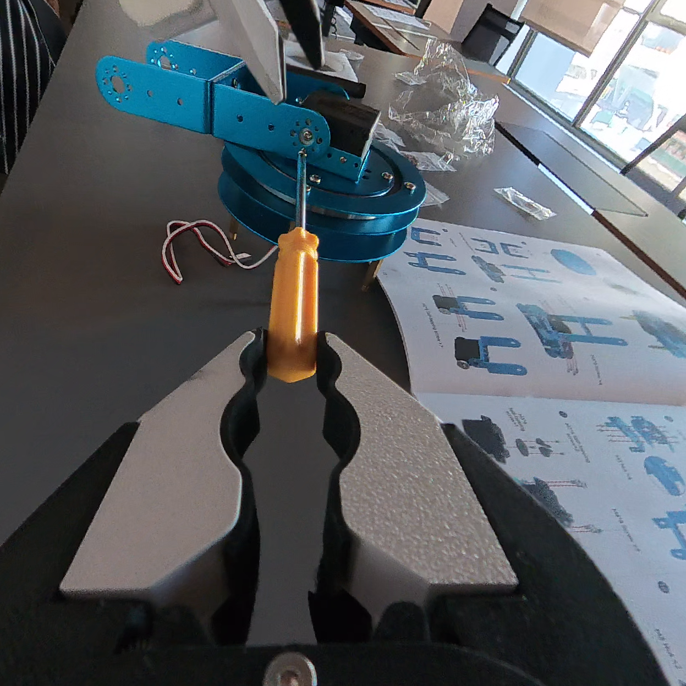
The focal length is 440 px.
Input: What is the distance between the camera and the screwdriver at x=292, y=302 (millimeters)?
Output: 146
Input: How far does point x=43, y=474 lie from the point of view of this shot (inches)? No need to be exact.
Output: 6
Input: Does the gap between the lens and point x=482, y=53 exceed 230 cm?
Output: yes
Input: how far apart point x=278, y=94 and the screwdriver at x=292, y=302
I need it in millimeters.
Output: 123
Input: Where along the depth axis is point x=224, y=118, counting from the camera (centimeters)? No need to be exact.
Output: 23
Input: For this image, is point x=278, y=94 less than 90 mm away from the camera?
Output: no
